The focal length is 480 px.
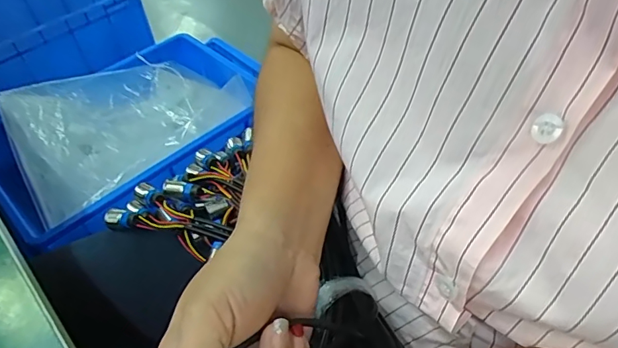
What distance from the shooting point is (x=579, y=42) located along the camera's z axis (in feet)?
0.622

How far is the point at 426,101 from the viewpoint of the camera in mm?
224

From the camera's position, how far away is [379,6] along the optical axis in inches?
9.09

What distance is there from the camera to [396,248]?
0.796ft

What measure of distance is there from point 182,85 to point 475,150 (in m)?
0.745

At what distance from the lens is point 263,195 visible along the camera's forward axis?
0.289 metres

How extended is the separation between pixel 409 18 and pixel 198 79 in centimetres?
73.0

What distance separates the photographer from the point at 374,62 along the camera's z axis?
0.241 meters

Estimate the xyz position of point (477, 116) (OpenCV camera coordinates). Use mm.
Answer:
(74, -24, 211)

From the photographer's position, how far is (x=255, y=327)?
23.0cm

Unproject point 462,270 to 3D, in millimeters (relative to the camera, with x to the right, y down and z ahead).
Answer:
(70, 44, 212)

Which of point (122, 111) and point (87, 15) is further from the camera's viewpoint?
point (87, 15)

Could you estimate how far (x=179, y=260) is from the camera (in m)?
0.438

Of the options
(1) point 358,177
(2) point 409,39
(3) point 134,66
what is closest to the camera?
(2) point 409,39

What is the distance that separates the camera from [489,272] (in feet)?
0.676

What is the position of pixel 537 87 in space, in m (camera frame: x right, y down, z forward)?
(0.093, -0.034, 0.199)

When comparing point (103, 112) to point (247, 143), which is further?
point (103, 112)

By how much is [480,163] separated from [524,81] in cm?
3.7

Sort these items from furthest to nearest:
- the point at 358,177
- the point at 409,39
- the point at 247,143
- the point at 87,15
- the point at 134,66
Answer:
the point at 87,15 → the point at 134,66 → the point at 247,143 → the point at 358,177 → the point at 409,39

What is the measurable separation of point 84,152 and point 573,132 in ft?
2.335

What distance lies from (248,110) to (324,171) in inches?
17.94

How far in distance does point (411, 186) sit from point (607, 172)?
0.081m

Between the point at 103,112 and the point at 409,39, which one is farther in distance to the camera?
the point at 103,112
